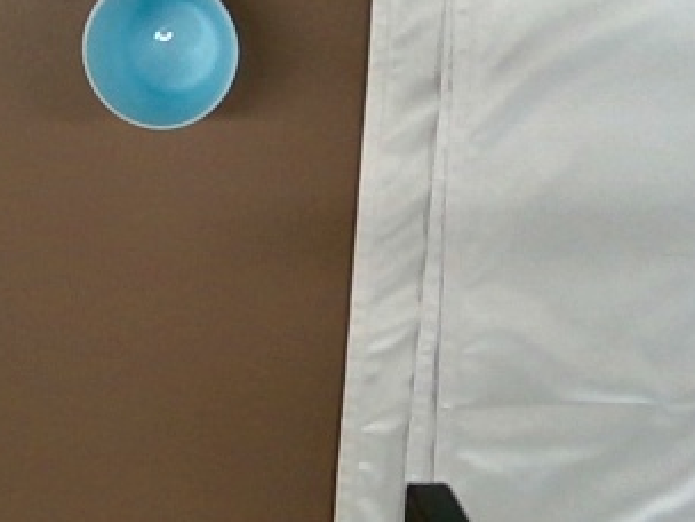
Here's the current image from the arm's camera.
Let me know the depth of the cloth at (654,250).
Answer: 55.8 cm
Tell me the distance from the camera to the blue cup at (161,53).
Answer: 49.6 cm
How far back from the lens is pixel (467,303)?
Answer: 55.4 cm
